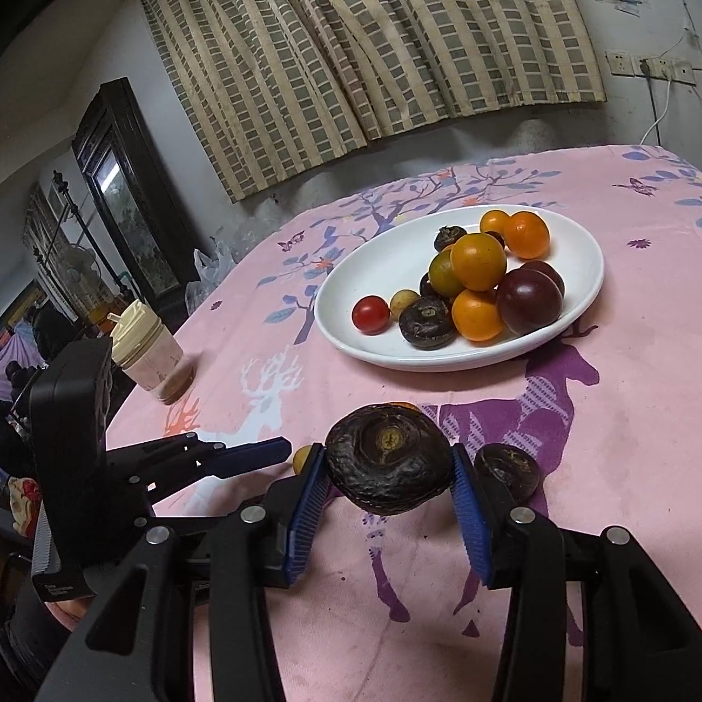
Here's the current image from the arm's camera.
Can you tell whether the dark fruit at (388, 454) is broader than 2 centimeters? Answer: Yes.
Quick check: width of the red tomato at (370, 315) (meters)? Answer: 0.032 meters.
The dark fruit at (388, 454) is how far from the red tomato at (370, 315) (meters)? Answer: 0.171 meters.
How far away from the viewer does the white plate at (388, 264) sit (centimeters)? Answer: 35.9 centimeters.
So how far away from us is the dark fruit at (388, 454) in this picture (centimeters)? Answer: 11.1 centimeters.
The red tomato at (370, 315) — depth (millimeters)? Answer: 266 millimeters.
